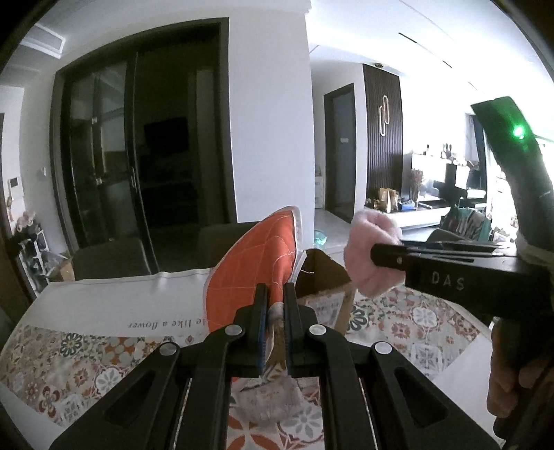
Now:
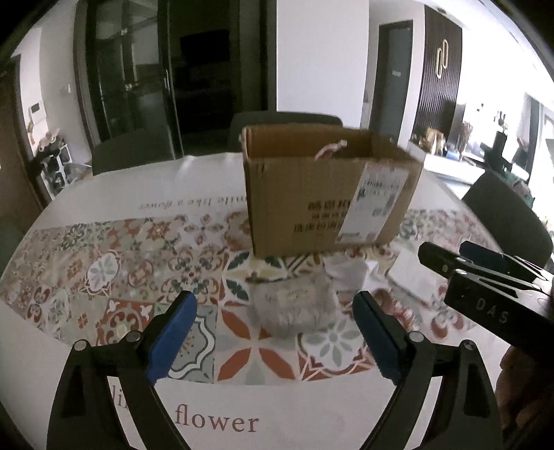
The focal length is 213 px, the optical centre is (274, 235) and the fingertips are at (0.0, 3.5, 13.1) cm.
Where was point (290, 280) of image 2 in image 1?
[265, 385]
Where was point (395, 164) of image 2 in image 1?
[331, 291]
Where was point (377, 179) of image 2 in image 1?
[318, 306]
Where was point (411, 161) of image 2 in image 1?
[346, 282]
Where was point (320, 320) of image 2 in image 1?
[290, 411]
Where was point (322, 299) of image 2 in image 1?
[290, 396]
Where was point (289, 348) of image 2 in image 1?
[272, 431]
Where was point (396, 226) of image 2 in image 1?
[345, 324]
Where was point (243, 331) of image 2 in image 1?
[236, 424]
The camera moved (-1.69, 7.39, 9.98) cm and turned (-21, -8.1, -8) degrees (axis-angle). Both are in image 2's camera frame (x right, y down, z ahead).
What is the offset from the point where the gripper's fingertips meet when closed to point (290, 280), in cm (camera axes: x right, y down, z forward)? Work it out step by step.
Same point in image 1: (265, 385)
Lens distortion: too large to triangulate
Depth by eye ≈ 27.1 cm
Right of the camera = (x − centre x) × depth ÷ focal length = (290 − 274) × 27.1 ÷ 213 = 2.0 cm
Down from the camera = (y − centre y) × depth ÷ focal length = (280 − 235) × 27.1 ÷ 213 = 5.7 cm
From the fingertips = (right, down, depth) − fingertips = (2.0, 5.7, 27.1) − (0.0, 3.5, 13.1) = (2.0, 2.2, 14.0) cm
Would the fingertips close on that exact spot? no
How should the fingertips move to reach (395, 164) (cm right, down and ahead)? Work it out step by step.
Same point in image 1: (331, 291)
Lens distortion: too large to triangulate
Depth by eye ≈ 21.8 cm
Right of the camera ≈ 14.6 cm
Down from the camera ≈ -8.6 cm
From the fingertips = (right, down, depth) − fingertips = (14.6, -8.6, 21.8) − (0.0, 3.5, 13.1) = (14.6, -12.1, 8.7) cm
Would the fingertips close on that exact spot? no
